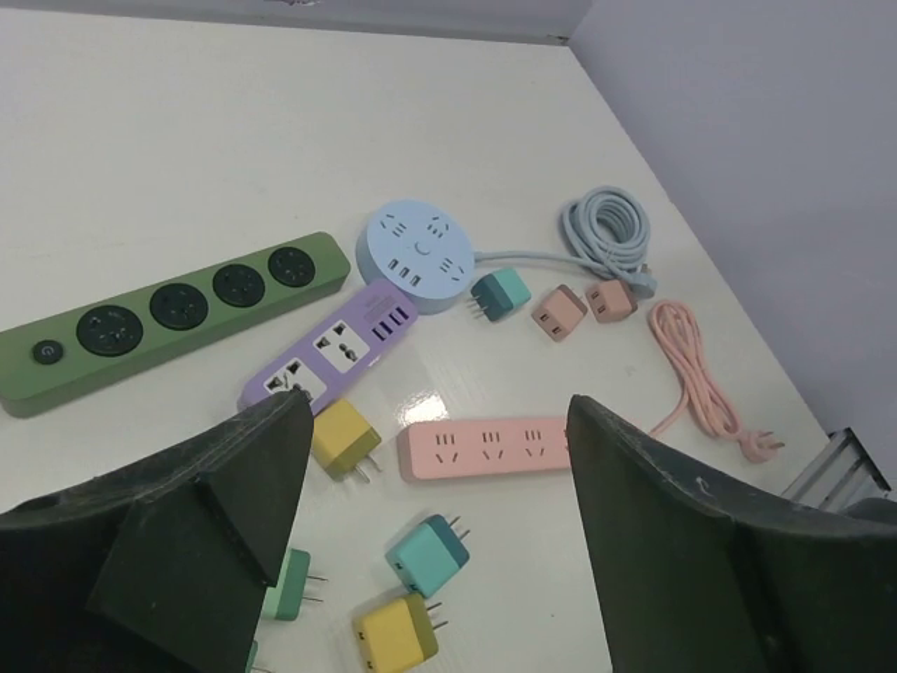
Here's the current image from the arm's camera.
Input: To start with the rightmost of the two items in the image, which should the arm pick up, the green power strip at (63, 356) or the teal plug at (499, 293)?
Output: the teal plug
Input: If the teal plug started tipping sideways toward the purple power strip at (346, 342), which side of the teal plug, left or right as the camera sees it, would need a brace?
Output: left
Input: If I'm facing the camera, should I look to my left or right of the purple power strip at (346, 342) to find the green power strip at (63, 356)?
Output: right
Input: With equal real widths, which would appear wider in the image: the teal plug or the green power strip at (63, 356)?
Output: the green power strip
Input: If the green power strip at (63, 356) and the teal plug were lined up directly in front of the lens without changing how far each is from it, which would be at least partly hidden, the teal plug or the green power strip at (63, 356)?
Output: the teal plug
